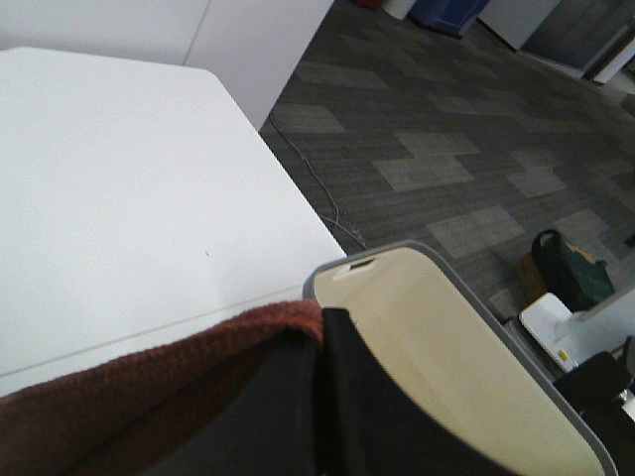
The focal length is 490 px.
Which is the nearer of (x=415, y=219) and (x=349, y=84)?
(x=415, y=219)

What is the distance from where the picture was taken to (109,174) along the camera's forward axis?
0.77 m

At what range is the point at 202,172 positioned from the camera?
88.1 centimetres

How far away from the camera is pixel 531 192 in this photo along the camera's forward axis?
3686mm

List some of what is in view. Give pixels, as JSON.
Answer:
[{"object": "towel", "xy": [150, 388]}]

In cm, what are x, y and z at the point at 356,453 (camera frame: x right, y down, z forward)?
(0.5, 3.1, 6.4)

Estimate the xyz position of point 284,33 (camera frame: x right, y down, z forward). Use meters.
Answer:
(-0.083, -0.483, 1.296)

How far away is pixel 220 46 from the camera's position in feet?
3.89

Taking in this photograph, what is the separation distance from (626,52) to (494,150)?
477.8cm

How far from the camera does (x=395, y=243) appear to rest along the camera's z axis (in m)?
0.64

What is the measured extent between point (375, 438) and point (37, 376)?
55.6 centimetres

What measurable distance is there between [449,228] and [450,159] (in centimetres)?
84.0

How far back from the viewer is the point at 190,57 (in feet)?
3.79

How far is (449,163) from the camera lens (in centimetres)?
335.5

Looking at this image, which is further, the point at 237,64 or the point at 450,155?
the point at 450,155

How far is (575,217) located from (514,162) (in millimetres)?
625

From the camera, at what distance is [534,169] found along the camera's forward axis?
13.438 feet

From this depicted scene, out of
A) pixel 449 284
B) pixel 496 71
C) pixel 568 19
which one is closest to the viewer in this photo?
pixel 449 284
